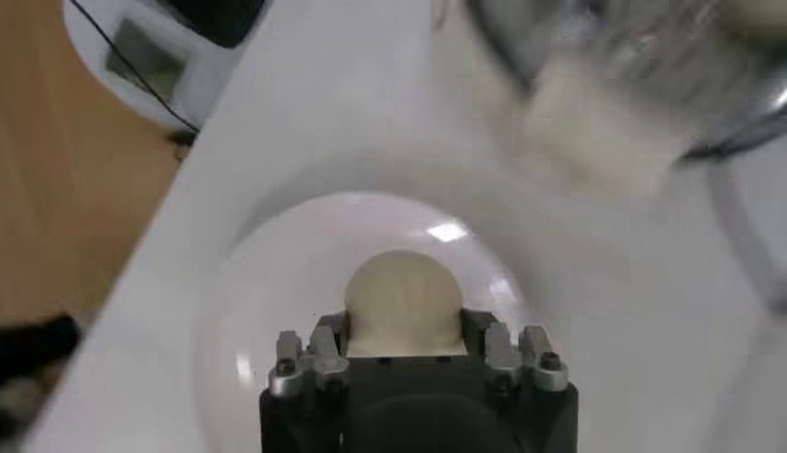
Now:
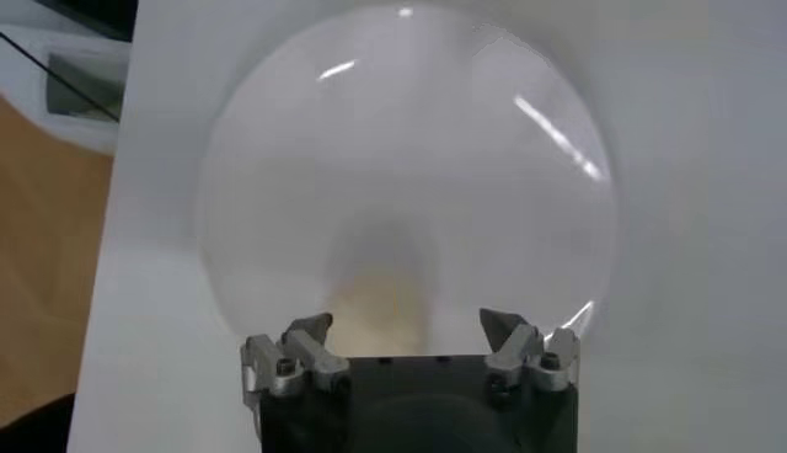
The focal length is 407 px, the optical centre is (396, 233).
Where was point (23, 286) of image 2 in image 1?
[21, 198]
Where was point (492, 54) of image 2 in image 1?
[474, 263]
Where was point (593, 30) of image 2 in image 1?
[564, 262]
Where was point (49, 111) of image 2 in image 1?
[106, 68]
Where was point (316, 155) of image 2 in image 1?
[309, 287]
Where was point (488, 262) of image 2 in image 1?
hidden
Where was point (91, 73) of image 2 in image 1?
[155, 43]
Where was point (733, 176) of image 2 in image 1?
[627, 417]
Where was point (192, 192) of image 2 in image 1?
[201, 278]
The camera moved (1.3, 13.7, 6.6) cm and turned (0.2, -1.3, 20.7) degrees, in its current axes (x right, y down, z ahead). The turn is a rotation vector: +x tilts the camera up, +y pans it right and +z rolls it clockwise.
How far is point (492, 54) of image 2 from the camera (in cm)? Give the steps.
Match in image 1: (474, 263)
Lens distortion: small
Without the rotation = (474, 263) rotated by (-0.2, 1.3, -20.7) degrees = (489, 233)
Disparity in y = 233 − 54 = 179 px
Pixels from centre = 233 − 233 = 0 px
Depth = (focal length × move down − pixels from centre × move ahead) ÷ disparity = (407 × 13.7 − 0 × 6.6) ÷ 179 = (5575.9 − 0) ÷ 179 = 5575.9 ÷ 179 = 31.2 cm
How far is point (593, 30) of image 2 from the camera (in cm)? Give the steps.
Match in image 1: (564, 262)
Lens distortion: small
Without the rotation = (564, 262) rotated by (-0.2, 1.3, -20.7) degrees = (574, 200)
Disparity in y = 200 − 30 = 170 px
Pixels from centre = 200 − 233 = -33 px
Depth = (focal length × move down − pixels from centre × move ahead) ÷ disparity = (407 × 13.7 − (-33) × 6.6) ÷ 170 = (5575.9 − (-217.8)) ÷ 170 = 5793.7 ÷ 170 = 34.1 cm
